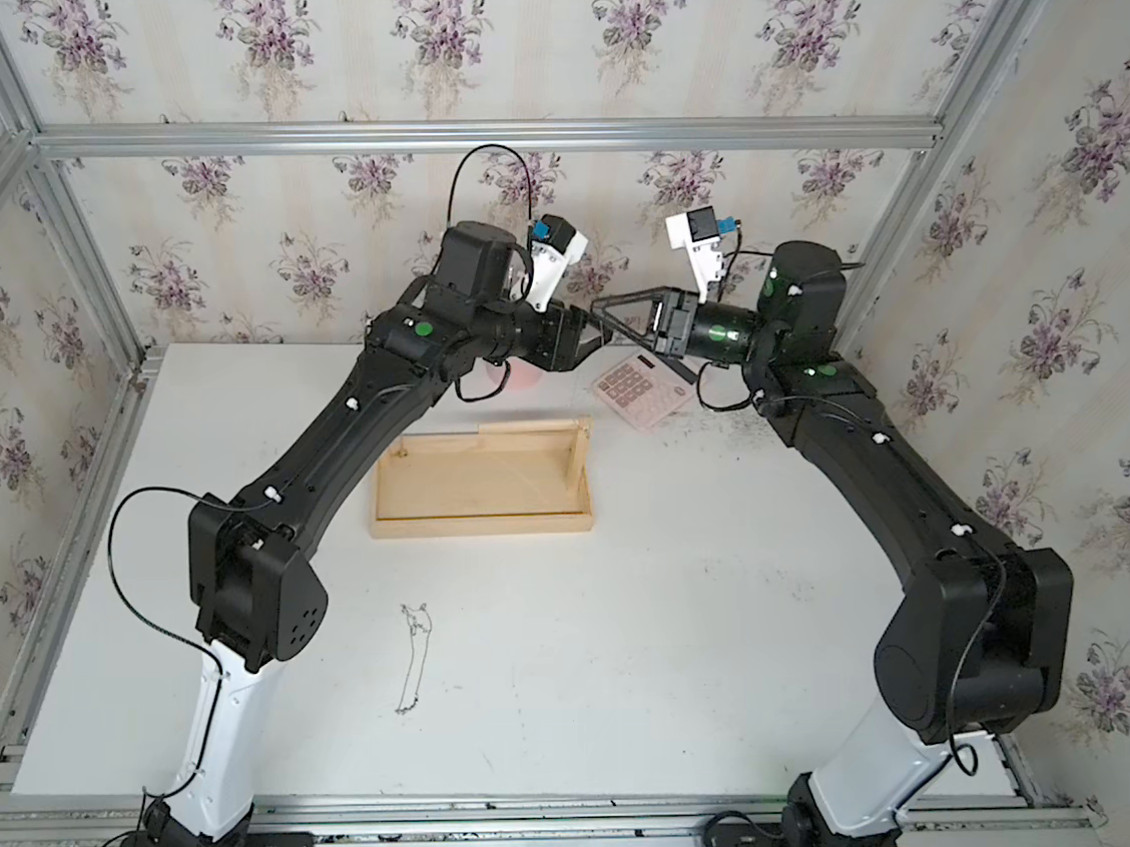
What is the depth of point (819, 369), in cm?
64.5
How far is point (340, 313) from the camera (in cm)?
121.2
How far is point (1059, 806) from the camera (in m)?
0.820
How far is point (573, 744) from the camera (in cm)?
84.1
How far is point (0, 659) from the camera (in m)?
0.919
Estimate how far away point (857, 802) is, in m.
0.608
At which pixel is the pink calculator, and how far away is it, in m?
(640, 388), 1.159 m
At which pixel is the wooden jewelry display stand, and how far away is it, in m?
(534, 478), 1.067 m
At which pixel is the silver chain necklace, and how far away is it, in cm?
(420, 624), 92.2 cm
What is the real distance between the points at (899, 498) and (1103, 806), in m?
0.562
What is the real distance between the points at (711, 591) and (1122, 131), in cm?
65.6
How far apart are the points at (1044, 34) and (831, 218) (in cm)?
31.2
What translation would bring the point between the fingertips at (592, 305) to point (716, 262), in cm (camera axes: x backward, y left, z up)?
4.1, -11.4, 3.6
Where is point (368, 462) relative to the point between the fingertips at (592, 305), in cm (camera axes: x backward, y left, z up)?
17.6, 20.9, -15.0
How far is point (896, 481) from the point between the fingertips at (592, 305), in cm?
32.7
